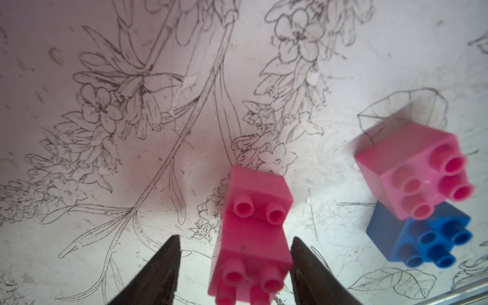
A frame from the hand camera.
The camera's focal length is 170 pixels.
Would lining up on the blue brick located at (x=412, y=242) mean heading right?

yes

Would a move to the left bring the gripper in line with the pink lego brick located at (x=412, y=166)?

no

